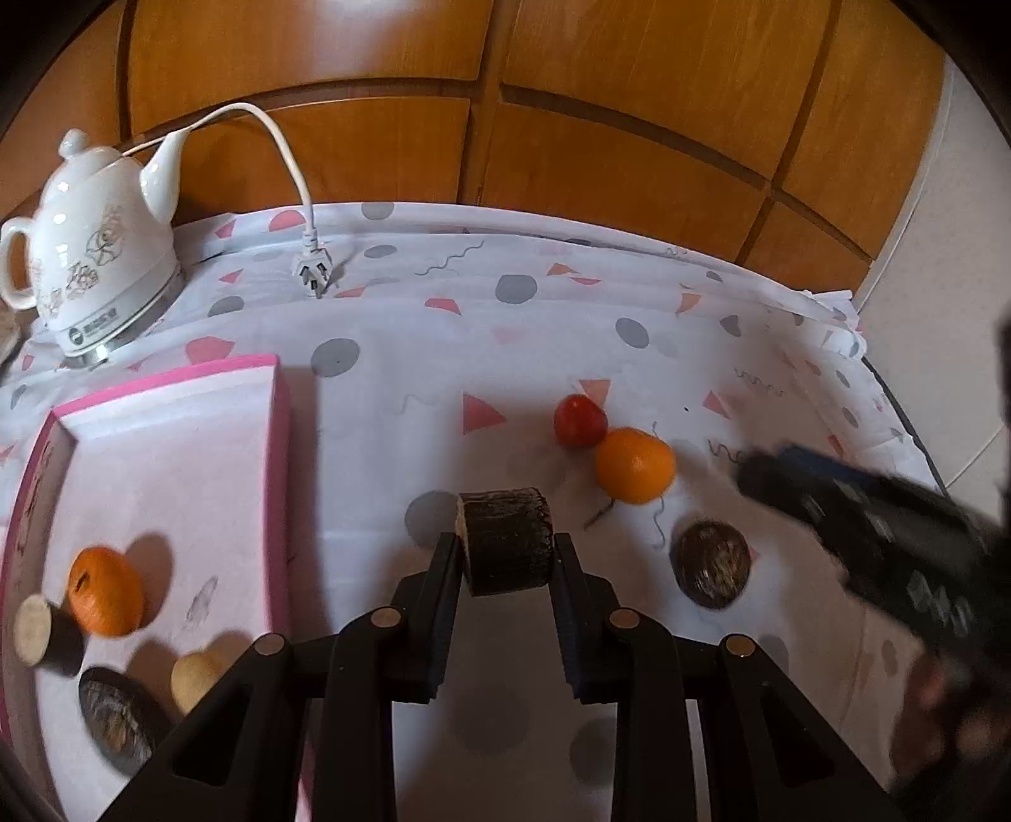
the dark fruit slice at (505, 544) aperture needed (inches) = 1.0
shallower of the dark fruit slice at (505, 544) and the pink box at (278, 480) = dark fruit slice
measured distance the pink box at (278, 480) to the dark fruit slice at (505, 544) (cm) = 10.0
